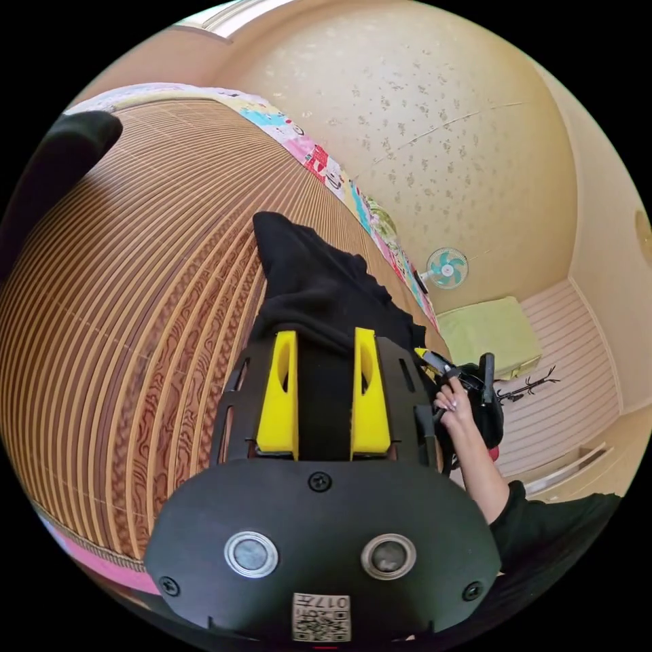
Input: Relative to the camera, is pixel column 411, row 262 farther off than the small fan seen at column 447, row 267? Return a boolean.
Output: true
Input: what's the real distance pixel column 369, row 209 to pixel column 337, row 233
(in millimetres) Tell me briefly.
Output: Pixel column 369, row 209 and pixel column 337, row 233 sit about 938 mm from each other.
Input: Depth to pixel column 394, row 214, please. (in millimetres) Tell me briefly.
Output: Pixel column 394, row 214 sits 1317 mm from the camera.
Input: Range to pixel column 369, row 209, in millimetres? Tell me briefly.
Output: In camera coordinates, pixel column 369, row 209 has a depth of 1144 mm.
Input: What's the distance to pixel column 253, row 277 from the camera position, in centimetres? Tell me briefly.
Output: The z-distance from the camera to pixel column 253, row 277 is 20 cm.
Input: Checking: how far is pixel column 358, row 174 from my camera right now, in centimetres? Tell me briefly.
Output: From where the picture was taken, pixel column 358, row 174 is about 108 cm away.
